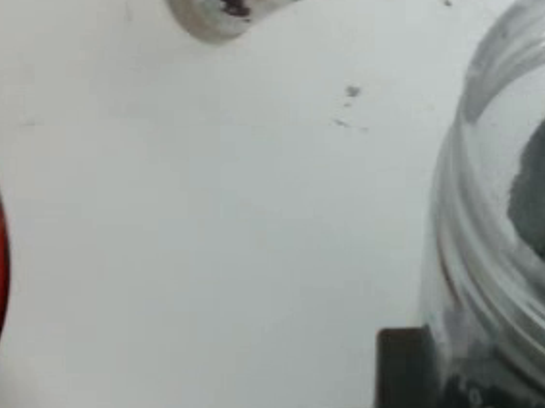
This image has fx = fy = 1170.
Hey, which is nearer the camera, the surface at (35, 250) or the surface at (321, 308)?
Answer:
The surface at (35, 250)
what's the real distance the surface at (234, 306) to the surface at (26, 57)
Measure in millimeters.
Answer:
126 mm
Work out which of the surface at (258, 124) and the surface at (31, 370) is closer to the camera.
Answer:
The surface at (31, 370)
